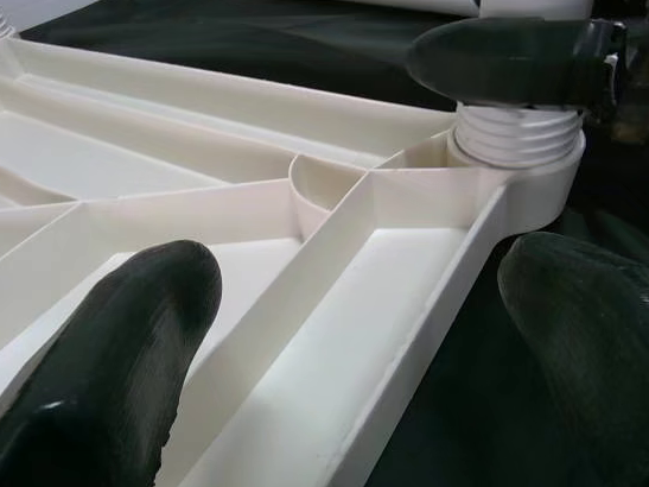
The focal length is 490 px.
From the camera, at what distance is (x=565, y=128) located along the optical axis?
15.9cm

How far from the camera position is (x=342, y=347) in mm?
150

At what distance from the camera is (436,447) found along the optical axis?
0.417 ft

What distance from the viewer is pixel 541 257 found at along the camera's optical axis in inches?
3.43

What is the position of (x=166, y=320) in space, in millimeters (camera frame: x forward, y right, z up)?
(75, -25, -12)

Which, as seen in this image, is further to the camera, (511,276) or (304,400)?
(304,400)

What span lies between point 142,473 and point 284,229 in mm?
127

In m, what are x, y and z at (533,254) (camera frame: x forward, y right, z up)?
(0.090, 0.039, -0.002)

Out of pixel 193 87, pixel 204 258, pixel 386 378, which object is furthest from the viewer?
pixel 193 87

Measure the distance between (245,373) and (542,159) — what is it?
12.1cm

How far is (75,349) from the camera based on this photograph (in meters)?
0.06

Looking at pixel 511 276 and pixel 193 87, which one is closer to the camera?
pixel 511 276

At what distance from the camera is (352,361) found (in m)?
0.14

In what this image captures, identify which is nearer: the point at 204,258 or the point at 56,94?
the point at 204,258

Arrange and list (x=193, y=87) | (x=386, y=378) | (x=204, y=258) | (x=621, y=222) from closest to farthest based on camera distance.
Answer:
(x=204, y=258)
(x=386, y=378)
(x=621, y=222)
(x=193, y=87)

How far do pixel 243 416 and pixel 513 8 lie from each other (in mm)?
150

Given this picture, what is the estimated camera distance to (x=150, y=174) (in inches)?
9.37

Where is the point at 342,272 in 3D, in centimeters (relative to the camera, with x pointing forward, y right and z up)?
(17.2, 0.6, -1.0)

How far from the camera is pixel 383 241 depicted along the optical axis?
179 mm

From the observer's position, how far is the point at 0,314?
0.17m

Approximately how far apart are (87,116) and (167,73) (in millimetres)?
54

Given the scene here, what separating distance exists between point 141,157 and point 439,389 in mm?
192

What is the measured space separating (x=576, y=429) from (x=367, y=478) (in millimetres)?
60
